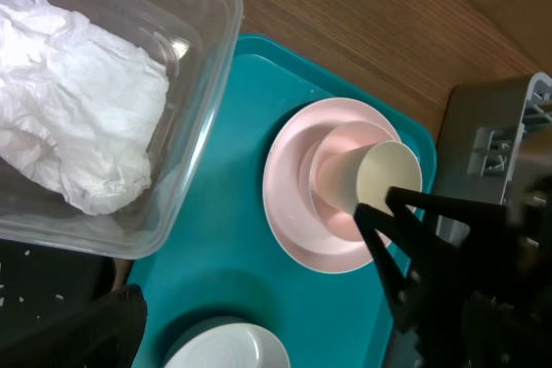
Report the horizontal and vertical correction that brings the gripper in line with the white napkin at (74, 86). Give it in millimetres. Move 159 mm left and 34 mm up to align with the white napkin.
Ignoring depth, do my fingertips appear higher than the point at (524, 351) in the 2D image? Yes.
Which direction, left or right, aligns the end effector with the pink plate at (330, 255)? Right, judging by the image.
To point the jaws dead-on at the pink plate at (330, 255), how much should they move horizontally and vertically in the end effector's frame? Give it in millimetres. In the gripper's frame, pointing the fingers straight at the pink plate at (330, 255) calls for a shift of 27 mm right and 158 mm down.
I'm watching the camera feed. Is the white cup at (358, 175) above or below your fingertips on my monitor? In the shot, the white cup at (358, 175) is above the fingertips.
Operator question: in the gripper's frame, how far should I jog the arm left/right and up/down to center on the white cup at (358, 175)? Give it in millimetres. The in-plane displacement from the gripper axis to the white cup at (358, 175) amounts to 43 mm right and 41 mm down.
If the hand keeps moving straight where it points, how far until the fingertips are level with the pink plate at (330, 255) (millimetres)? It's 224 mm.
